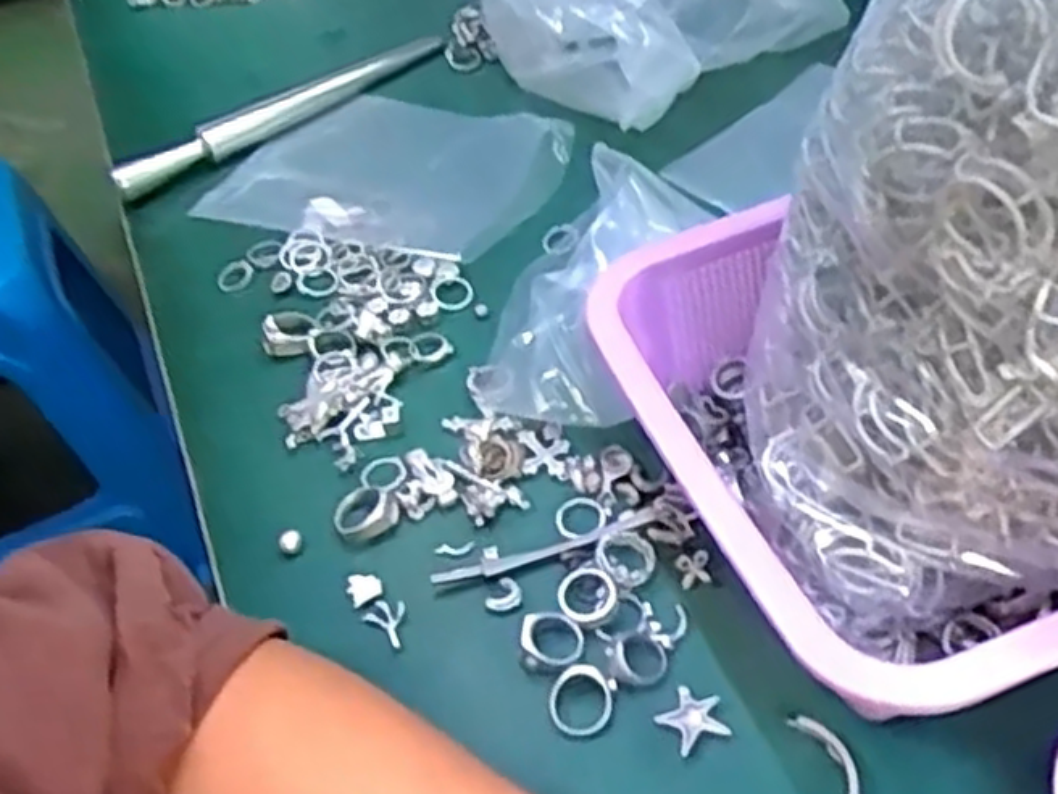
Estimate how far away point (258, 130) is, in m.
0.669
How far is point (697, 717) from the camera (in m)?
0.385
